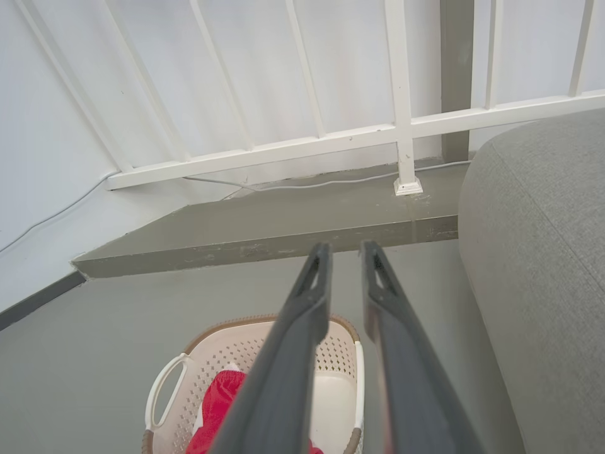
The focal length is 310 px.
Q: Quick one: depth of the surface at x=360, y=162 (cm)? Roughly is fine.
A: 105 cm.
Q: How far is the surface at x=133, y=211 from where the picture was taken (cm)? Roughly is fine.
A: 103 cm.
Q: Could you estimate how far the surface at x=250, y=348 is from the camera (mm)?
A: 538 mm.
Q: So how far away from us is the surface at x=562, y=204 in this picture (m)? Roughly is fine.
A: 0.28 m.
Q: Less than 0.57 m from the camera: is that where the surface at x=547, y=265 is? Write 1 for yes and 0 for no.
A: 1
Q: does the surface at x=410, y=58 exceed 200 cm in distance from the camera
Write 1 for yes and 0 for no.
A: 0
